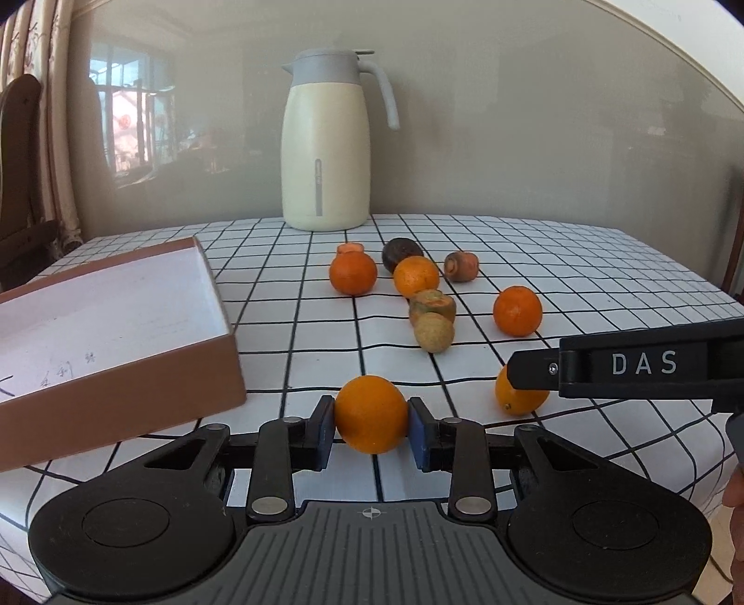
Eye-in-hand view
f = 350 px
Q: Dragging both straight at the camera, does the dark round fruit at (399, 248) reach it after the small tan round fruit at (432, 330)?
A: yes
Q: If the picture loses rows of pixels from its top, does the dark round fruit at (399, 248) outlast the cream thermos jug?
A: yes
